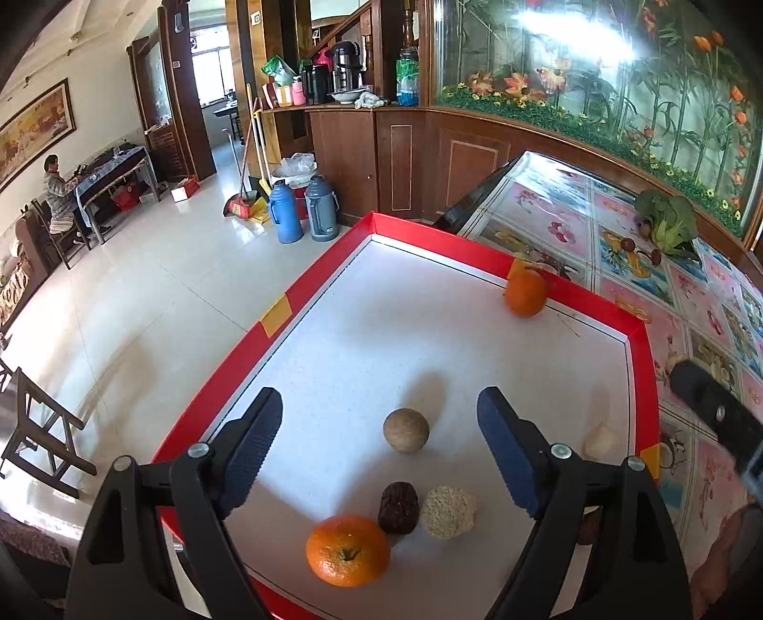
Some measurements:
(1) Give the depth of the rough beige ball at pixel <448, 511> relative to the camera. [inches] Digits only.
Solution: 4.2
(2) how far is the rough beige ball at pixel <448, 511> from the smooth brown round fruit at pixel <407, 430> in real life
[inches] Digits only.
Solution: 1.8
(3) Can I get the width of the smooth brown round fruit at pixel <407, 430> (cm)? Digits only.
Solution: 2.2
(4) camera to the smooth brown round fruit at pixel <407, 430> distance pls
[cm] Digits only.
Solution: 13.0
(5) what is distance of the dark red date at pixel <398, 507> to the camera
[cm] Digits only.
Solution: 10.9
